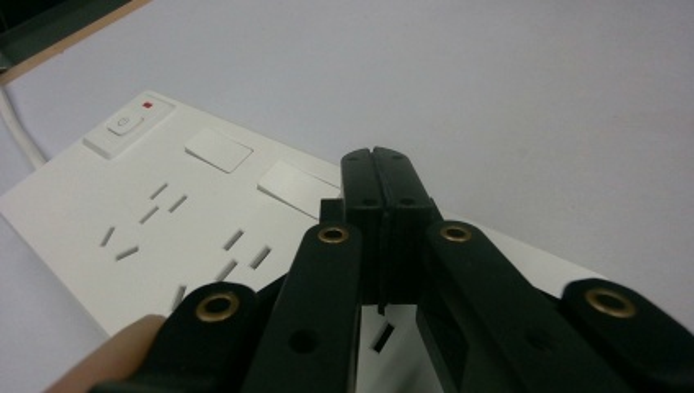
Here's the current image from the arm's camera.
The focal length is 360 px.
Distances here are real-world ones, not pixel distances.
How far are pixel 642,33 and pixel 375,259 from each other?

Approximately 19.3 centimetres.

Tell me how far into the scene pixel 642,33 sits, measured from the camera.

17.7 centimetres, roughly.

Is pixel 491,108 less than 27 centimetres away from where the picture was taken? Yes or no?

Yes

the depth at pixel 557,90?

Somewhere near 16.4 centimetres.

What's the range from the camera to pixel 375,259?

Maybe 8.8 centimetres.

